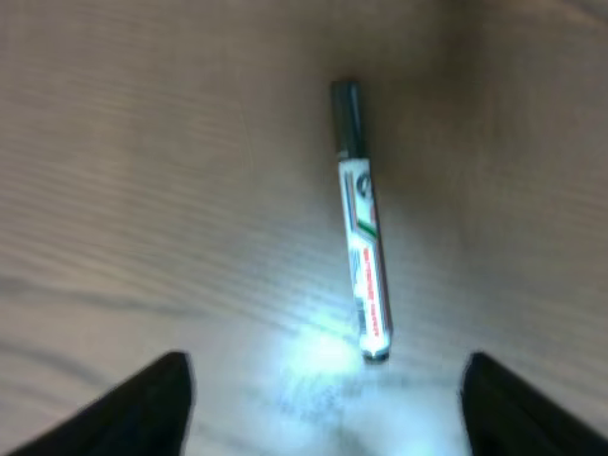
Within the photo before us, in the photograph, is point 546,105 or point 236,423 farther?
point 236,423

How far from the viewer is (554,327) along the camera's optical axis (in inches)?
7.61

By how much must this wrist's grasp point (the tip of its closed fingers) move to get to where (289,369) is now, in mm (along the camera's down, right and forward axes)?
(42, -11, 126)

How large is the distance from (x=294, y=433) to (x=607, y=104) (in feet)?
0.74

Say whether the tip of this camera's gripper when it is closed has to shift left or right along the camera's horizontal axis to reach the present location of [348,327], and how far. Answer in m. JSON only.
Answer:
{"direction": "right", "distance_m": 0.020}

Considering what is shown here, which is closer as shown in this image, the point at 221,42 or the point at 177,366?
the point at 177,366

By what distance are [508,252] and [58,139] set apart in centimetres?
24.9

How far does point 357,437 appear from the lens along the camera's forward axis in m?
0.22

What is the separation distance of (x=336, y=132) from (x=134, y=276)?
138 mm

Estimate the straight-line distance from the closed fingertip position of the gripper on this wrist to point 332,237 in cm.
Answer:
12.0

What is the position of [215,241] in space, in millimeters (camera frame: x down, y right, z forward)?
(7, -47, 223)

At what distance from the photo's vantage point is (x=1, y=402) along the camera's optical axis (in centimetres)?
26.0

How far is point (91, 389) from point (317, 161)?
0.19 meters

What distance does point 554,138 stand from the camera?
0.611 feet

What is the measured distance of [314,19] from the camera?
0.667ft

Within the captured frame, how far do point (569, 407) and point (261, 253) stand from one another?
0.17 metres

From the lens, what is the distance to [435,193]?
19.9 centimetres

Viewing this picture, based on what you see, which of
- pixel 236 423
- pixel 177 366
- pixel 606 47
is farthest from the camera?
pixel 236 423

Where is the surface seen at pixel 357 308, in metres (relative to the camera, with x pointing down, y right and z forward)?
(0.038, 0.026, 0.196)

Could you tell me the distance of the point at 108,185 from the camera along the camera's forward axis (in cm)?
23.3

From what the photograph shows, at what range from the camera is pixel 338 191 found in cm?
20.8

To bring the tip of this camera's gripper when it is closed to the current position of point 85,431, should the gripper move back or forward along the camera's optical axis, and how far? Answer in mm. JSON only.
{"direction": "back", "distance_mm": 35}

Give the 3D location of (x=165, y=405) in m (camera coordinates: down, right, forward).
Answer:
(0.035, -0.027, 0.082)

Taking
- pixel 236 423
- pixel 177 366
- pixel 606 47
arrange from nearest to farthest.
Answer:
pixel 177 366 < pixel 606 47 < pixel 236 423

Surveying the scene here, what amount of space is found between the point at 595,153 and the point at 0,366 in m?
0.35

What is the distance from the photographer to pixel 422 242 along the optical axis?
202 millimetres
